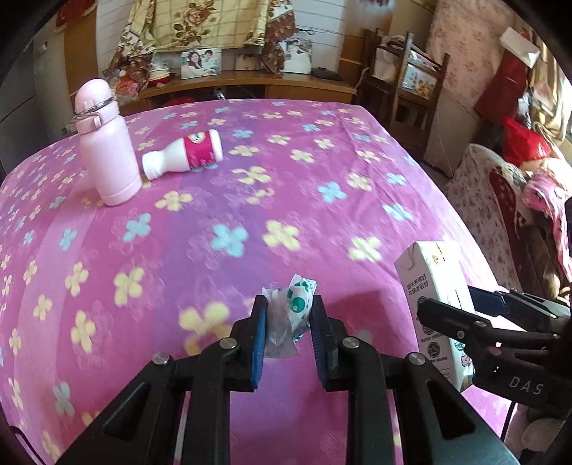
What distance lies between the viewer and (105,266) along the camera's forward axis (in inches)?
6.84

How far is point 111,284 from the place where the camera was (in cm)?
16.4

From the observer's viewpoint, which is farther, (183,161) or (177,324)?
(183,161)

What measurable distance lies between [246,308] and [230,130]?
1.118 ft

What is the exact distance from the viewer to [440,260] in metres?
0.14

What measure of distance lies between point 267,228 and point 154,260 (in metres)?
0.12

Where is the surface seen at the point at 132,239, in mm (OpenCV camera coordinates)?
(-168, -7, 199)

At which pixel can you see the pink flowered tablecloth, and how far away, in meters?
[286,185], 0.272 meters

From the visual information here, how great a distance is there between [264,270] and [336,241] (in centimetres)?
8.2

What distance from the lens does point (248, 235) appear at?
0.22 meters

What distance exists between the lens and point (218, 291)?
0.582 feet

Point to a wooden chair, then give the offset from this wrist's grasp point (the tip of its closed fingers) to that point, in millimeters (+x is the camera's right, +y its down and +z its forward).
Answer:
(407, 89), offset (747, -990, 803)

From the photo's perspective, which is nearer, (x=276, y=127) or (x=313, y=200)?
(x=313, y=200)

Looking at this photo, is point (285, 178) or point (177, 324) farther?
point (285, 178)

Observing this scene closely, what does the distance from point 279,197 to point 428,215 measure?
0.726 feet

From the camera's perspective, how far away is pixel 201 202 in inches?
9.46

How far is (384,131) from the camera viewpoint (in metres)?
0.47

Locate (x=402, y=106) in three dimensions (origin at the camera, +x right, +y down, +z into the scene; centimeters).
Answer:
(77.2, -91.6, 107.7)

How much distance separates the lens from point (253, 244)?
21.1 centimetres

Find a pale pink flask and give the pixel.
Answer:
(105, 149)
